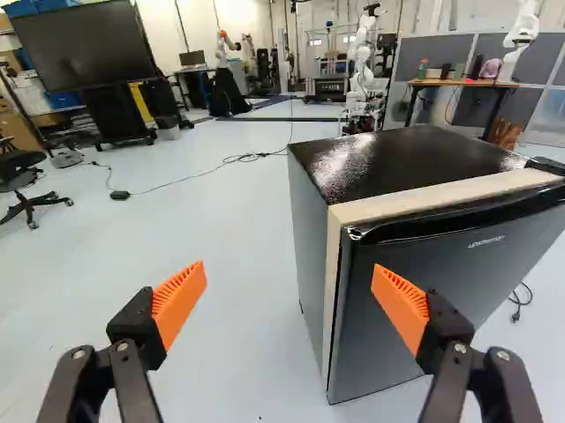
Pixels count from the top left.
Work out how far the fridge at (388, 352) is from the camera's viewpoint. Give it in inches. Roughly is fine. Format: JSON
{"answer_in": 22}
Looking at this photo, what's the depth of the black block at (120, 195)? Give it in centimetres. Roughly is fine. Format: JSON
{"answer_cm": 216}
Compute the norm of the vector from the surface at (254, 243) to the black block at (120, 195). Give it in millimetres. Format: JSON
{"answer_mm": 1700}
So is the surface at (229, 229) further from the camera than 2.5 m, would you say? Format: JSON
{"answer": false}
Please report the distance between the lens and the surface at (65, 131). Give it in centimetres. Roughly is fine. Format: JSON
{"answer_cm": 423}
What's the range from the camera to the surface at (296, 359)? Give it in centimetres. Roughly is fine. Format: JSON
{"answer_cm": 87}
